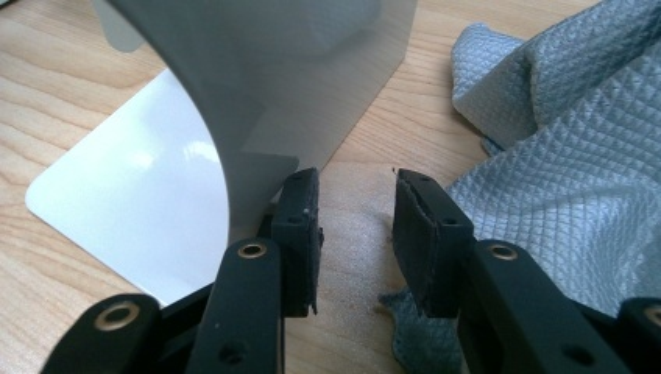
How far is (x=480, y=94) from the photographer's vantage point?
0.385ft

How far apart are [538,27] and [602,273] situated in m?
0.129

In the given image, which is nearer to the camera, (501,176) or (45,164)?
(501,176)

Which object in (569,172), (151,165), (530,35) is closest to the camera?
(569,172)

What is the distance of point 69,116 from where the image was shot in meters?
0.139

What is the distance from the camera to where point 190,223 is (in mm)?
113

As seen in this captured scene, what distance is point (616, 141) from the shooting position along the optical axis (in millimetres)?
84

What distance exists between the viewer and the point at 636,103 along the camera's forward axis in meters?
0.075

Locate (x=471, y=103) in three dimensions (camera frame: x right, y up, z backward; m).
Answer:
(0.052, 0.030, -0.123)

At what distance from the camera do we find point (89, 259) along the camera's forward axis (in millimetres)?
108

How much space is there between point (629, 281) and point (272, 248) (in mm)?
105

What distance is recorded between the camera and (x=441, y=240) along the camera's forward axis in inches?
2.73

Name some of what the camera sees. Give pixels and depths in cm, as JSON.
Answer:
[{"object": "grey cloth", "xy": [560, 147], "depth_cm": 9.0}]

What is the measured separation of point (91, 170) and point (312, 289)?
0.102 metres

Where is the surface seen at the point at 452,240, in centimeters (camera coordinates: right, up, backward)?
(2.5, -1.1, -6.9)

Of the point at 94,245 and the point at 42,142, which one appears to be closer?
the point at 94,245

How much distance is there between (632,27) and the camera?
0.079 meters

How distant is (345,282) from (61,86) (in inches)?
5.88
